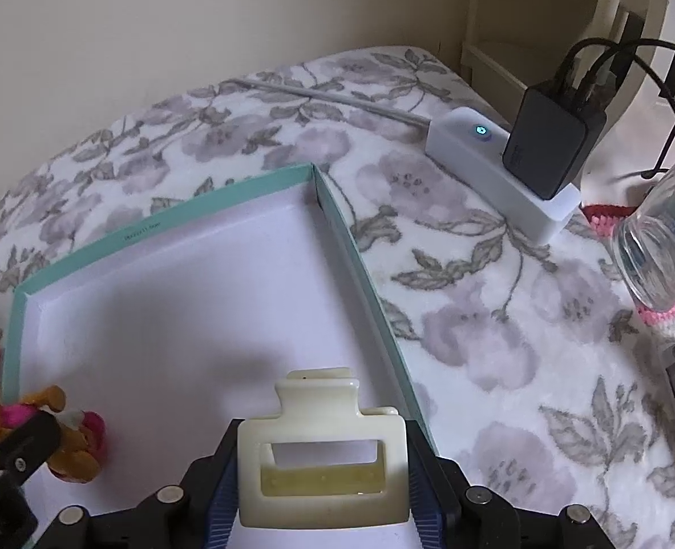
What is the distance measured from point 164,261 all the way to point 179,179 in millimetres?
82

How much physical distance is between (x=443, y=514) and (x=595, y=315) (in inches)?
7.28

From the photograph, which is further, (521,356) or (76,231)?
(76,231)

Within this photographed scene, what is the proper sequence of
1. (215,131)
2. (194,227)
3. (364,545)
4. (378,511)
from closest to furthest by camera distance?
(378,511) < (364,545) < (194,227) < (215,131)

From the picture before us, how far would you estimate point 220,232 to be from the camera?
216 mm

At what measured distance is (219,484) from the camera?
0.072 metres

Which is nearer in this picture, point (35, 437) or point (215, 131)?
point (35, 437)

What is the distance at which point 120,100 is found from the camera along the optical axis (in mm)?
328

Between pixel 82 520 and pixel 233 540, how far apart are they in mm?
100

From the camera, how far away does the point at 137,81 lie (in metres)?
0.322

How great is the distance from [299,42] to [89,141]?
270 millimetres

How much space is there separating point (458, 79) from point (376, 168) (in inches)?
7.71

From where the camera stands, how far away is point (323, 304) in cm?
18.6

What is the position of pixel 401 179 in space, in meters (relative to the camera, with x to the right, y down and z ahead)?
(0.044, -0.067, 0.238)

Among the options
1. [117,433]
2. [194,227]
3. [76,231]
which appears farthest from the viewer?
[76,231]

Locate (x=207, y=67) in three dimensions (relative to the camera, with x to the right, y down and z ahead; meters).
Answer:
(-0.146, -0.254, 0.346)

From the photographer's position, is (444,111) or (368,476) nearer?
(368,476)

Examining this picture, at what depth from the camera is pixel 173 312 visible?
18.8 centimetres

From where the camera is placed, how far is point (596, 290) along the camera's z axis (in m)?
0.188

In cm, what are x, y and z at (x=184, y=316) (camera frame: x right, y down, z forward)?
(-8.7, 2.2, 18.6)

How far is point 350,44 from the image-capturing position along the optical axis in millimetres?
377

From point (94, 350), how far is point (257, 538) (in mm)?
149

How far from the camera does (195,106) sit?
0.315m
